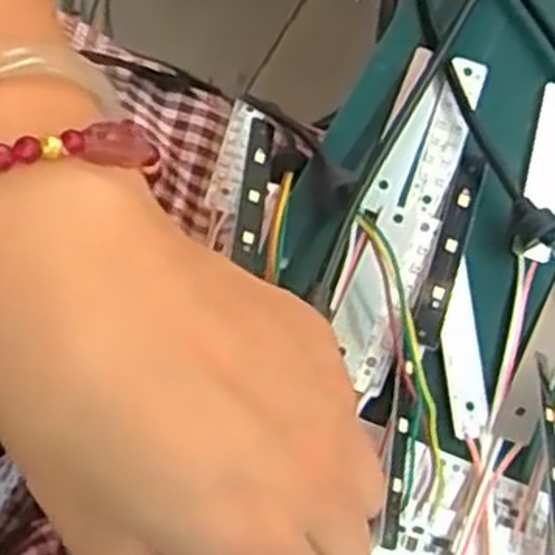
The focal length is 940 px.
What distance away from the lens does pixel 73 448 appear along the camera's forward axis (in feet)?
0.680

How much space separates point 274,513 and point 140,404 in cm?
3.8

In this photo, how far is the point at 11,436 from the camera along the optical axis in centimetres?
21.4

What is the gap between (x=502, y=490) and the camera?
277mm

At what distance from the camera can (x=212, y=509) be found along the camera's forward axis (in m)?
0.203

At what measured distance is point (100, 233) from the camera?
8.31 inches

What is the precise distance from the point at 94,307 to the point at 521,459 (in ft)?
0.466

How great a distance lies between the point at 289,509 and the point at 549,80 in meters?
0.175

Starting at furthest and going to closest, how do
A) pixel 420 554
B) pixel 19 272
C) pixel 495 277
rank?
1. pixel 495 277
2. pixel 420 554
3. pixel 19 272

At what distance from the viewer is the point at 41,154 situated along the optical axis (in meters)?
0.208

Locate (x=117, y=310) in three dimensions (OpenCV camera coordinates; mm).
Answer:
(-35, 7, 207)

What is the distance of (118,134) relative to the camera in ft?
0.704

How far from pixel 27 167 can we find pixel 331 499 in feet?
0.343

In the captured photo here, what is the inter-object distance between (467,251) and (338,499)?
103mm

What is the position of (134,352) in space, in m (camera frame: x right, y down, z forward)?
(-0.031, 0.016, 0.206)

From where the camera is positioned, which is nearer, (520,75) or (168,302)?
(168,302)

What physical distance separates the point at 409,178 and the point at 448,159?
0.015 metres

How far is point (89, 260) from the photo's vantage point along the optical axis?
20.7 cm

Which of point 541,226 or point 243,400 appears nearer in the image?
point 243,400

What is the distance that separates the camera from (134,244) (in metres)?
0.215

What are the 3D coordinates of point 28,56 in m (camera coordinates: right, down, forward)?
(-0.058, -0.052, 0.223)

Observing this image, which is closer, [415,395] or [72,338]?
[72,338]

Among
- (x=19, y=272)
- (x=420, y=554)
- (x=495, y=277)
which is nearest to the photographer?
(x=19, y=272)
